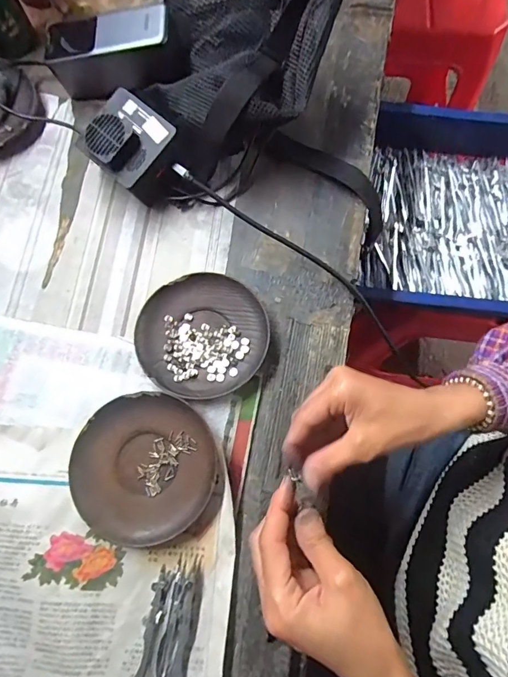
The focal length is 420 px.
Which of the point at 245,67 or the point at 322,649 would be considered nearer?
the point at 322,649

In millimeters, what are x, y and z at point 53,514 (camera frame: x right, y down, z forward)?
(-163, 143, 350)

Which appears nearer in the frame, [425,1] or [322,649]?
[322,649]

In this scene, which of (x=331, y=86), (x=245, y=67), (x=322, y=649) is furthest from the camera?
(x=331, y=86)

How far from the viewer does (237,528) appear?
0.346 meters

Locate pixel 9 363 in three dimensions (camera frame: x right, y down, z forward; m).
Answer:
(-0.220, 0.022, 0.384)

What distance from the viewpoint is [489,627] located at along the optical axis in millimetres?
296

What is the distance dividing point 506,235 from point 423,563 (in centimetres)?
42.5

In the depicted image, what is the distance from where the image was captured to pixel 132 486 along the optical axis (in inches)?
13.90

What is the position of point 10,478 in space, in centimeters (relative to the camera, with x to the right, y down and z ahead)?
(-20.0, 11.5, 35.4)

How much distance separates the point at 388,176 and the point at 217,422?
0.413 metres

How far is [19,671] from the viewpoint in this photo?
1.071ft

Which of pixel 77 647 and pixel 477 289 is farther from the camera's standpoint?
pixel 477 289

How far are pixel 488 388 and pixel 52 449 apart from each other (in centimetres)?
35.5

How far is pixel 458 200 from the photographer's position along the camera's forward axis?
0.567m

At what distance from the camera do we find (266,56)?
1.322ft

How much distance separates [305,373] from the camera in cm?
38.2

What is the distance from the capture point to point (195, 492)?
1.129 feet

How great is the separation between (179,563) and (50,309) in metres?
0.253

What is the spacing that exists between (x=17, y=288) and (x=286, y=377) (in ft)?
0.882

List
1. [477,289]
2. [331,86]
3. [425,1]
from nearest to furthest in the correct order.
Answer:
[331,86] < [477,289] < [425,1]

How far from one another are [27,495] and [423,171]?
60.6cm

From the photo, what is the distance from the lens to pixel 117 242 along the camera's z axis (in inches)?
16.51
